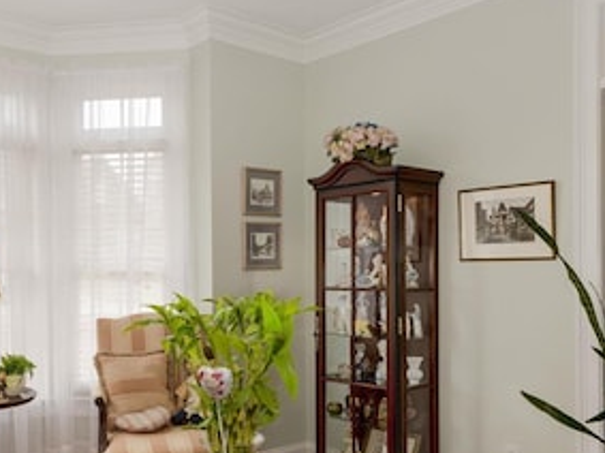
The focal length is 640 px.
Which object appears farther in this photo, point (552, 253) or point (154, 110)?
point (154, 110)

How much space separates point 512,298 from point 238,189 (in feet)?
5.42

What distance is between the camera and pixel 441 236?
3.74 metres

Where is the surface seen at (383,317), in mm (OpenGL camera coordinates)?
(408, -488, -3503)

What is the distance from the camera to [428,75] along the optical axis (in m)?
3.83

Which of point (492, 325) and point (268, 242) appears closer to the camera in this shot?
point (492, 325)

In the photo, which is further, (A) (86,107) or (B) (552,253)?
(A) (86,107)

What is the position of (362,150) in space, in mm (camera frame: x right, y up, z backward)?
(289, 387, -3569)

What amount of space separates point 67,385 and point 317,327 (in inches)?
61.4

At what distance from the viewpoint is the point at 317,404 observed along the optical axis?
374 cm

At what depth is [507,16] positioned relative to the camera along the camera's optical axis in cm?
356

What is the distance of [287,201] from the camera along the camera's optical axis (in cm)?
430

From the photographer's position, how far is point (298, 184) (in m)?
4.37

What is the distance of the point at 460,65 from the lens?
370 centimetres

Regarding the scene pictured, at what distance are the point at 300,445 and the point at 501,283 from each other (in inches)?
66.2

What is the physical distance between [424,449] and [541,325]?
910mm

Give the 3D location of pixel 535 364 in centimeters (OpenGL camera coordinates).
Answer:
(110, -68, -333)

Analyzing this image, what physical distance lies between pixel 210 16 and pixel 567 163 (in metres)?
2.05

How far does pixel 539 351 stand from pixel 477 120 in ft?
3.95

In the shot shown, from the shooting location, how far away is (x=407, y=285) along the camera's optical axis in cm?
355

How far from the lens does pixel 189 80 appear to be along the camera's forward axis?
13.3 ft
